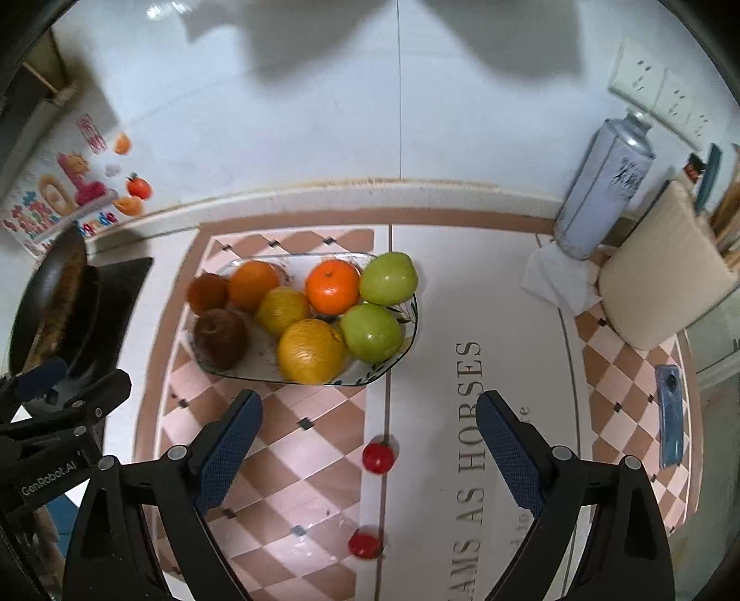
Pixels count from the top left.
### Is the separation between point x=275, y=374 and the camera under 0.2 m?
Nope.

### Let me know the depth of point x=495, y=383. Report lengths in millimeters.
283 mm.

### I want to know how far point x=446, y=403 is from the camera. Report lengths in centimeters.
27.8 cm.

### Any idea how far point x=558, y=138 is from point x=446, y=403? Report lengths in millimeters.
369 mm.

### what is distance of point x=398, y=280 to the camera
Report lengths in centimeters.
26.9 cm.

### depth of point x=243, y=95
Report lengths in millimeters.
240 mm.

